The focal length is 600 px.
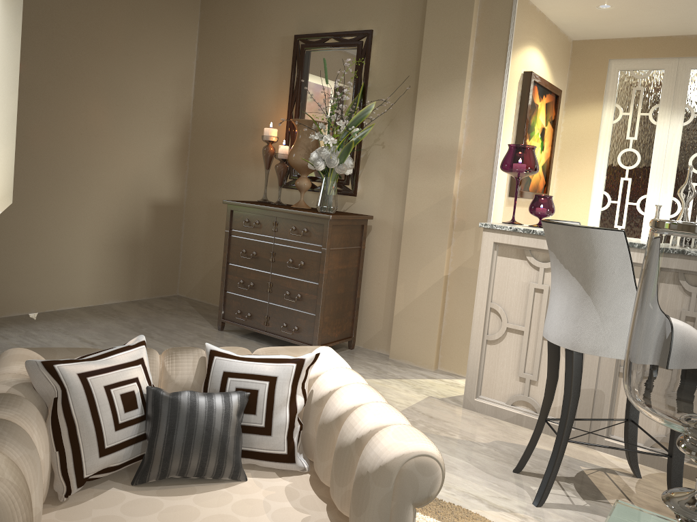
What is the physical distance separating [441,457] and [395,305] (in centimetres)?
237

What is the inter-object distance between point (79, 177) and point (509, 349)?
2823mm

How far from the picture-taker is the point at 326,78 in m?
3.26

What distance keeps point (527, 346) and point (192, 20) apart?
331 cm

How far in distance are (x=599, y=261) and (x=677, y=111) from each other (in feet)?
7.52

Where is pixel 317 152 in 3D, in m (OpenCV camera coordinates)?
(-0.17, -0.60, 3.30)

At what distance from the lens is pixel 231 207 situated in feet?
11.9

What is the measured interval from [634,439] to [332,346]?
180 cm

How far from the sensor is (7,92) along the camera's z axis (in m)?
3.49

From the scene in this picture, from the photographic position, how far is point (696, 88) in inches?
140

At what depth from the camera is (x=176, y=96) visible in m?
4.32

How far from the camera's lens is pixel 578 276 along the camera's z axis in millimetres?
1945

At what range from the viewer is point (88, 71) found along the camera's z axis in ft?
12.3

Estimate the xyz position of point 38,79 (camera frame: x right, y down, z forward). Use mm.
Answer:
(-1826, -1067, 3501)

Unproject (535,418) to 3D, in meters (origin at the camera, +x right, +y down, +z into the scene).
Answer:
(0.81, 0.68, 2.67)

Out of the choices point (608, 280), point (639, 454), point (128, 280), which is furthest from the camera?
point (128, 280)

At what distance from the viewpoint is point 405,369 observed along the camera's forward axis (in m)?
3.35

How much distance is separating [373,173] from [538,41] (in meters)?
1.21

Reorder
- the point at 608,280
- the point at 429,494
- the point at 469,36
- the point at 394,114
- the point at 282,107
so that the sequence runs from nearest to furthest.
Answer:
the point at 429,494
the point at 608,280
the point at 469,36
the point at 394,114
the point at 282,107

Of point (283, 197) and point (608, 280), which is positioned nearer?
point (608, 280)

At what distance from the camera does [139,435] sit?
1.27 metres

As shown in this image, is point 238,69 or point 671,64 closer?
point 671,64

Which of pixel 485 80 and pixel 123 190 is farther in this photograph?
pixel 123 190
